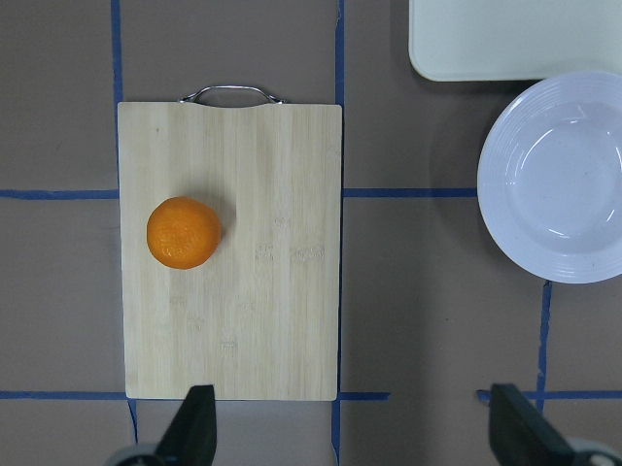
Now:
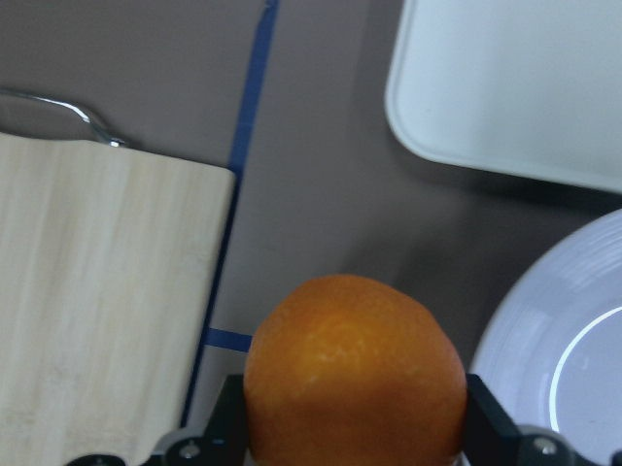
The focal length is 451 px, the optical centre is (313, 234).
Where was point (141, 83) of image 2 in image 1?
[286, 69]
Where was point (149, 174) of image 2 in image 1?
[302, 114]
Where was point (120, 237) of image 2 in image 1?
[295, 148]
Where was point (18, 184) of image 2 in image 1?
[242, 132]
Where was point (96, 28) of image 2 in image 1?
[258, 46]
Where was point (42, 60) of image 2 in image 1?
[234, 68]
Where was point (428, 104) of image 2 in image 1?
[430, 51]
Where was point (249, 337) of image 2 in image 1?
[363, 188]
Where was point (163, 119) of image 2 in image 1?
[300, 86]
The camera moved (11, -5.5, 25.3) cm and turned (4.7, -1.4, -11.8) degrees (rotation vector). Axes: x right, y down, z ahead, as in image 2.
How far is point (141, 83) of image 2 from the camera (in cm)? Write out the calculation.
Same point in image 1: (286, 69)
Lens distortion: small
Corrected for the turn = (286, 69) rotated by (-4.7, 1.4, 11.8) degrees = (327, 109)
Parallax in x = 327 - 141 = 186 px
Pixels from centre = 327 - 313 = 14 px
Depth = (focal length × move right - pixels from centre × move ahead) / parallax = (451 × 11 - 14 × 25.3) / 186 = (4961 - 354.2) / 186 = 4606.8 / 186 = 24.8 cm
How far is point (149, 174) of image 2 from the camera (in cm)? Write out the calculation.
Same point in image 1: (302, 114)
Lens distortion: small
Corrected for the turn = (302, 114) rotated by (-4.7, 1.4, 11.8) degrees = (334, 154)
Parallax in x = 334 - 149 = 185 px
Pixels from centre = 334 - 313 = 21 px
Depth = (focal length × move right - pixels from centre × move ahead) / parallax = (451 × 11 - 21 × 25.3) / 185 = (4961 - 531.3) / 185 = 4429.7 / 185 = 23.9 cm
